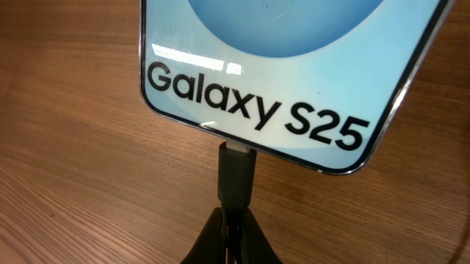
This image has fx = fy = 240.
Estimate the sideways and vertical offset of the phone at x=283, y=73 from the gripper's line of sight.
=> 0.013 m right, 0.059 m up
